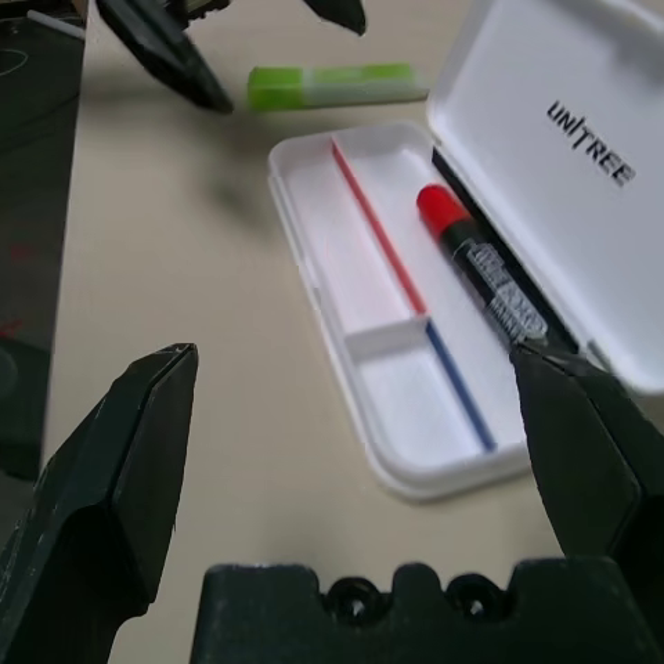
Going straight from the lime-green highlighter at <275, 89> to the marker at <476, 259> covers 0.18 meters.
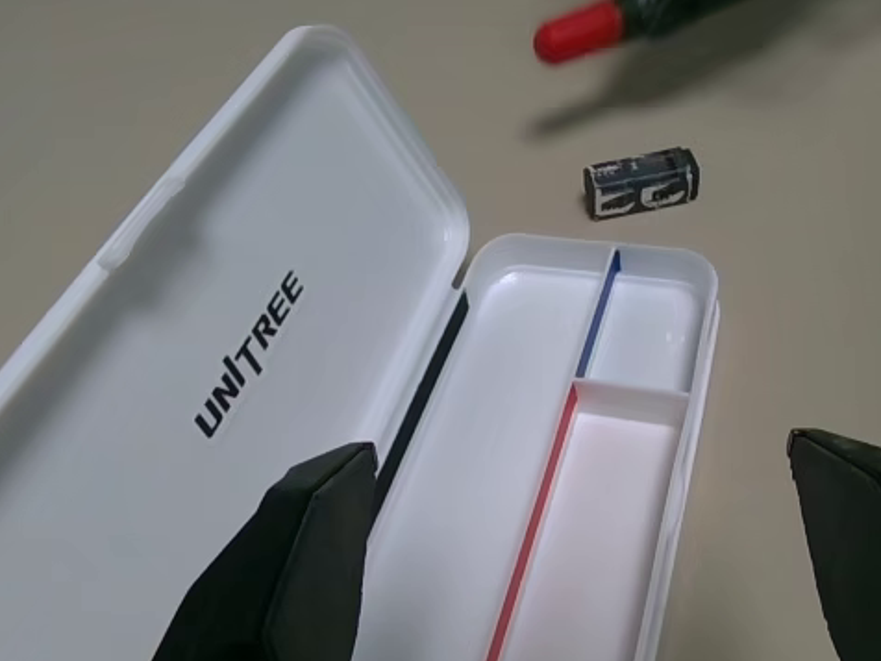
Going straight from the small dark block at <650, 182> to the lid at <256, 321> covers 0.16 meters.
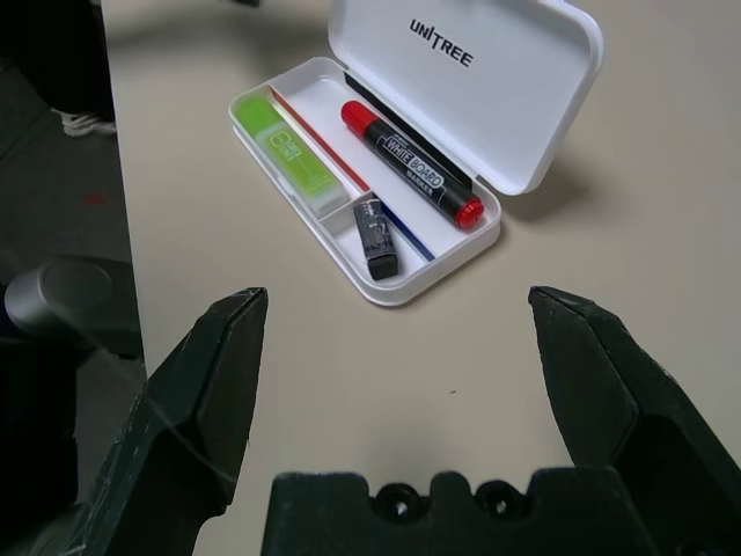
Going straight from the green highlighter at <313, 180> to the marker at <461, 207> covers 0.09 meters.
